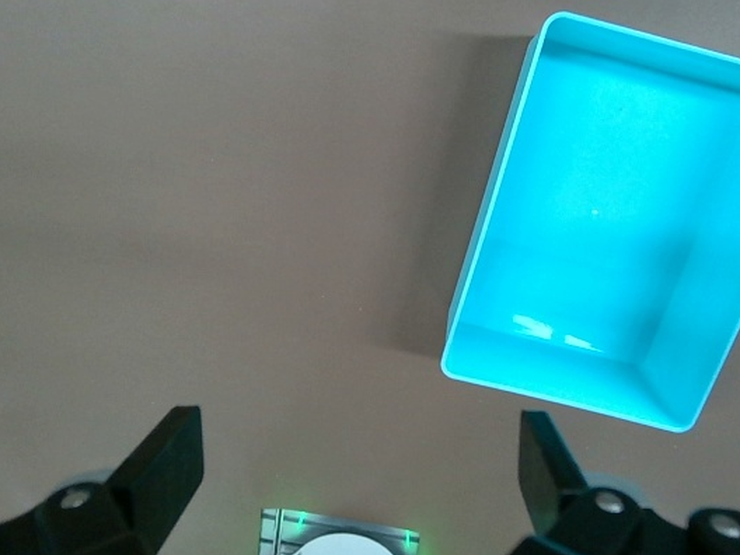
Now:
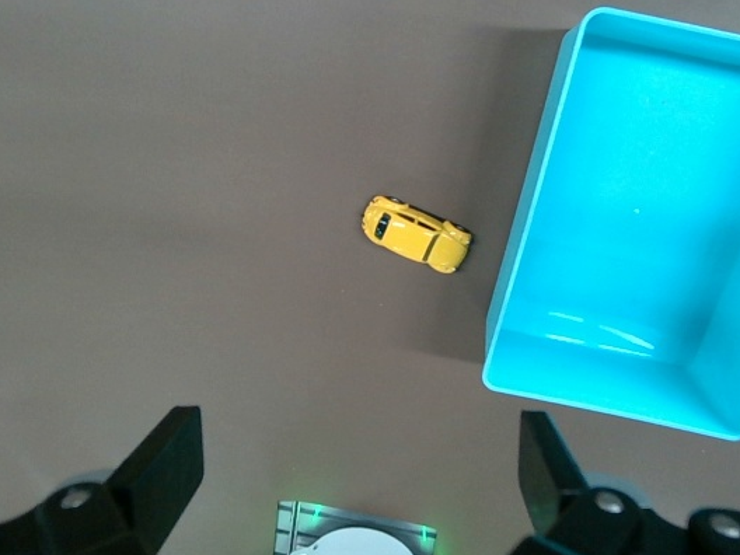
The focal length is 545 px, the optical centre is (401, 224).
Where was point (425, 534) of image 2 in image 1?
[408, 539]
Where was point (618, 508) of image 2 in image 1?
on the gripper
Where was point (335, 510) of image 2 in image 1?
[318, 517]
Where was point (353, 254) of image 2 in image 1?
[331, 258]
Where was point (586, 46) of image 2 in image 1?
[545, 53]
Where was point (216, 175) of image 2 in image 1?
[198, 184]
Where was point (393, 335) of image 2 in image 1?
[372, 338]
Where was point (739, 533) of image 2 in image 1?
on the gripper
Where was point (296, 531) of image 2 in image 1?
[280, 540]
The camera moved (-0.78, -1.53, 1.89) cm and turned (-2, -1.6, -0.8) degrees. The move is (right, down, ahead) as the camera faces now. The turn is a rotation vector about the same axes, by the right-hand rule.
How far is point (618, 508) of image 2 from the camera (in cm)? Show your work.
In image 1: it moves with the camera, so can't triangulate
Depth by eye ≈ 10.1 cm
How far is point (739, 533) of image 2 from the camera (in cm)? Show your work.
In image 1: it moves with the camera, so can't triangulate
Depth by eye ≈ 9.2 cm
